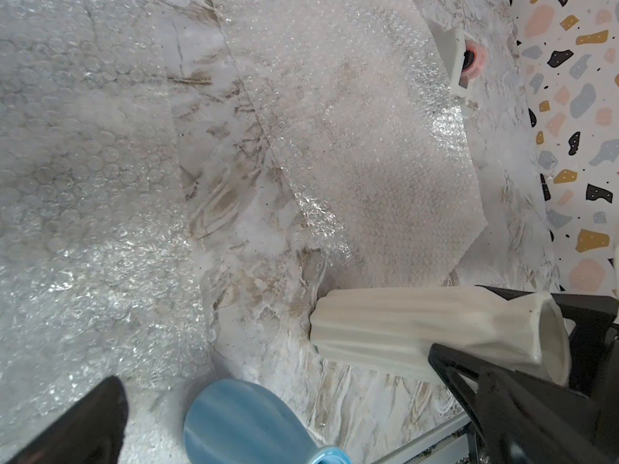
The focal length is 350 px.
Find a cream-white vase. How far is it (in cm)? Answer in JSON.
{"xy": [375, 328], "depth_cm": 24.8}
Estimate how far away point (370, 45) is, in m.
0.435
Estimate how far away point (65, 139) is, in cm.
22.8
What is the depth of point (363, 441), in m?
0.327
